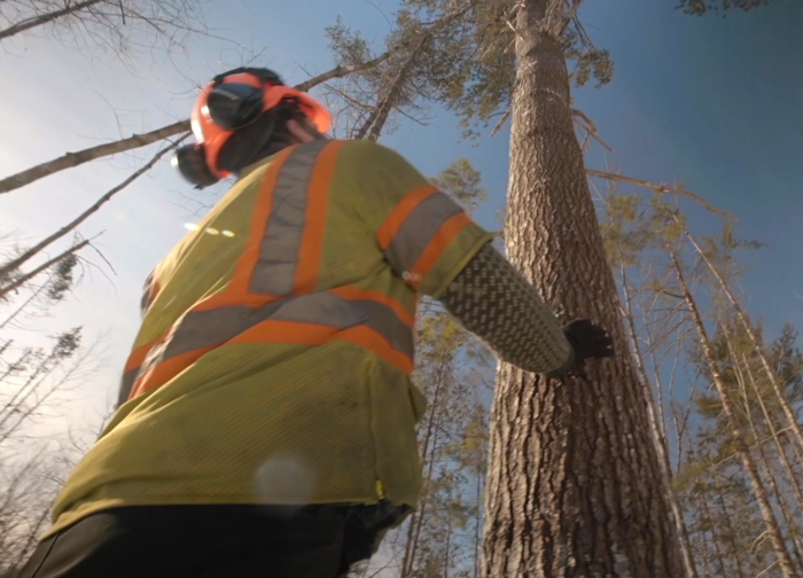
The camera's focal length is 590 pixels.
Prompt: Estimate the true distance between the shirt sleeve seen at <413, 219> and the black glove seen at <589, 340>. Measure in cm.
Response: approximately 52cm

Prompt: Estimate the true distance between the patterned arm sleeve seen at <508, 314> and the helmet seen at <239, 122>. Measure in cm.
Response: approximately 67cm

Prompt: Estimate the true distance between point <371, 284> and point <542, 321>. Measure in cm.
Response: approximately 33cm

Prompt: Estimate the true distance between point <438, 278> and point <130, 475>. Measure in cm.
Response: approximately 49cm

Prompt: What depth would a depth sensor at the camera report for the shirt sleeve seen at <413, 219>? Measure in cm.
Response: approximately 91cm

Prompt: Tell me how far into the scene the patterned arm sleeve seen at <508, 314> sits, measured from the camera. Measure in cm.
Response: approximately 99cm

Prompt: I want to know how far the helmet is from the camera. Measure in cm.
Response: approximately 120cm

